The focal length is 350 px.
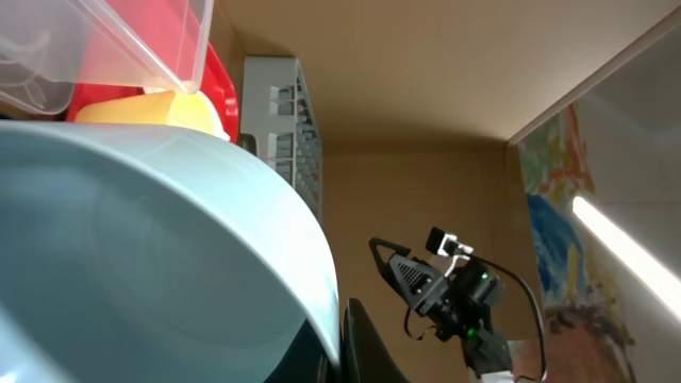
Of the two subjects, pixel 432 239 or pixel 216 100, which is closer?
pixel 216 100

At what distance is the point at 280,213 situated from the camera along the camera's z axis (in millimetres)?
84

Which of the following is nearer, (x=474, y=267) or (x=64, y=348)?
(x=64, y=348)

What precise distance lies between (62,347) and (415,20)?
62.8 cm

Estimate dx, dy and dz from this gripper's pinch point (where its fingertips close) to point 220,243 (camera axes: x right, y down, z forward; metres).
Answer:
(-0.041, -0.016, 0.025)

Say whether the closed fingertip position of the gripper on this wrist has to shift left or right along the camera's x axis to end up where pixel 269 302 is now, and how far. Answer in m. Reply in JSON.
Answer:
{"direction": "left", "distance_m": 0.025}

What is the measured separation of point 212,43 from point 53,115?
1.078 feet

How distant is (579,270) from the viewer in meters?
2.427

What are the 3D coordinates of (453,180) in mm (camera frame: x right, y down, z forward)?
(388, -43, 1193)

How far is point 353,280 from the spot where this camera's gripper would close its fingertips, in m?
1.064

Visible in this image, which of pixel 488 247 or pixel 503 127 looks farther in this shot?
pixel 488 247

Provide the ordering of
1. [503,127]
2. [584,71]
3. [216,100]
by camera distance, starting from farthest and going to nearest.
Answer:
[503,127], [584,71], [216,100]

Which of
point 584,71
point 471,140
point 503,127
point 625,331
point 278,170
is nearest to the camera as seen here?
point 278,170

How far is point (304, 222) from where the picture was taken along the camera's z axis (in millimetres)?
94

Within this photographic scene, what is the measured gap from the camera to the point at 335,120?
96.5 centimetres

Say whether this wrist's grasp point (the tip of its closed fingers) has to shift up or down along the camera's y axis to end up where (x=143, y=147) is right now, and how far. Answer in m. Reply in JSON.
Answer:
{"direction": "up", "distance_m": 0.043}

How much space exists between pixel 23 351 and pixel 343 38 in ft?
2.065

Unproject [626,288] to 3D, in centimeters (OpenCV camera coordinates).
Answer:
(198.1, 66.8, 237.5)

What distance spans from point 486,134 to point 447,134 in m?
0.125

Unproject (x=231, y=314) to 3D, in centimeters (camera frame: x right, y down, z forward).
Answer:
(-4.2, 4.7, 13.3)

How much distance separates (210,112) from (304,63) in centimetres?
45.6

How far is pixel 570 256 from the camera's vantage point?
2.450 m

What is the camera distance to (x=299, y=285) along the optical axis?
6.8cm

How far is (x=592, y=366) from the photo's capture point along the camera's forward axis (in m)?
2.296

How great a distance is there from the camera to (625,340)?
231.2 cm

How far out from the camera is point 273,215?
80 mm

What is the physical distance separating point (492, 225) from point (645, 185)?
5.833ft
